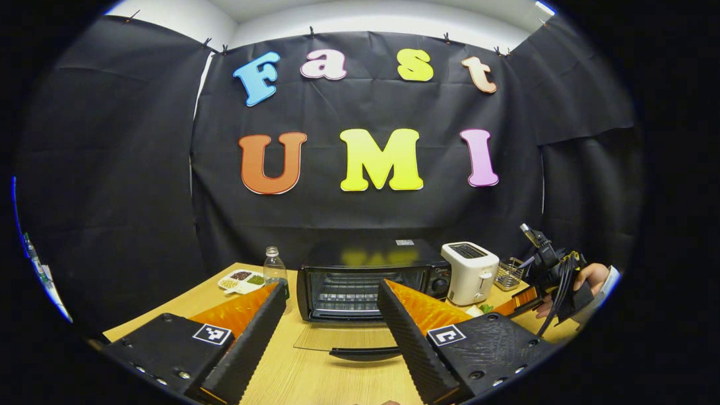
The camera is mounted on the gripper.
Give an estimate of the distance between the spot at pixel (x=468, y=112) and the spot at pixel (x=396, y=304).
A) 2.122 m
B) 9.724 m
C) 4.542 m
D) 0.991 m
D
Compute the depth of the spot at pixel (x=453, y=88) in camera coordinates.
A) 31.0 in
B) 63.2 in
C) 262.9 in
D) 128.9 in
A
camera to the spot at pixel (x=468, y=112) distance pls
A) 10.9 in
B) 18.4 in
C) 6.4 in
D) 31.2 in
D
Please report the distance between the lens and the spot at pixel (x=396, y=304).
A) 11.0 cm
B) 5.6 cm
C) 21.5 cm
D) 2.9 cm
A
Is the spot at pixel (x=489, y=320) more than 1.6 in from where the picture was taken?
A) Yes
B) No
A
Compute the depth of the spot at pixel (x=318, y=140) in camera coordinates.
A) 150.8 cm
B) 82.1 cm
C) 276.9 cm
B
